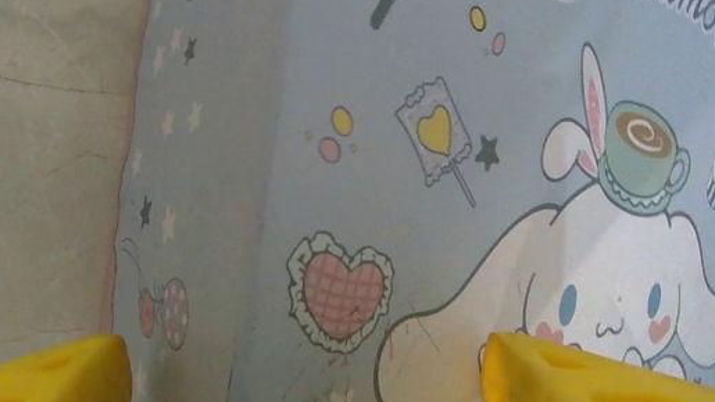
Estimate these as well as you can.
How far off is the pale blue cartoon-printed tin box at (324, 32) from the hand's fingertips? Round it. about 0.06 m
